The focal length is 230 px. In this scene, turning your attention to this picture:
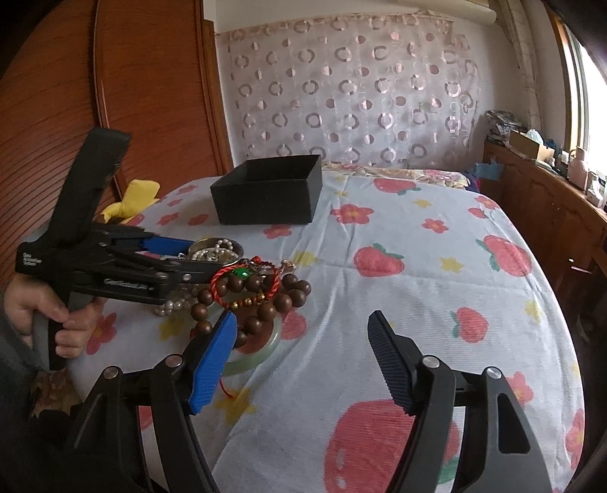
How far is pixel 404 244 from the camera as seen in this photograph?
23.3 cm

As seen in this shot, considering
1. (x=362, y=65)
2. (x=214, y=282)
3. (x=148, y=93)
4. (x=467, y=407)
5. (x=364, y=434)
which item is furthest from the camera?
(x=362, y=65)

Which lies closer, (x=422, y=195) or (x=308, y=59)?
(x=422, y=195)

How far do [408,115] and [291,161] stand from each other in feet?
6.10

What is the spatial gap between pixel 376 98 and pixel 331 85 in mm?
394

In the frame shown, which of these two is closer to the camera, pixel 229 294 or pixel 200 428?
pixel 200 428

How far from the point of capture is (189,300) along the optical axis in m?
0.18

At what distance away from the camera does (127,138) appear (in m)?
0.11

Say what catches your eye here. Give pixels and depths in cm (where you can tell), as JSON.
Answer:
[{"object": "yellow plush toy", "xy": [133, 197], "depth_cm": 59.7}, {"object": "wooden sideboard", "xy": [550, 205]}, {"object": "wooden wardrobe", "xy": [114, 95]}, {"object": "green jade bangle", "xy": [262, 357]}]

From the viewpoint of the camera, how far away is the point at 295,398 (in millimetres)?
121

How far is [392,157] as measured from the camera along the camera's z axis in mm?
1864

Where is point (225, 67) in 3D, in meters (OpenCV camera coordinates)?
(-0.762, -1.857, 1.654)

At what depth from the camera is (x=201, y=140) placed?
1.12m

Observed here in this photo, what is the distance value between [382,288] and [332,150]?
2.07 metres

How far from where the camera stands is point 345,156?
198.6 centimetres

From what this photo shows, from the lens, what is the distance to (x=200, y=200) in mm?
399

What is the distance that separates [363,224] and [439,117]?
198.8cm

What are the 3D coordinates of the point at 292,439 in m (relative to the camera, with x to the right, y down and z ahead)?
(-0.005, 0.101, 0.100)
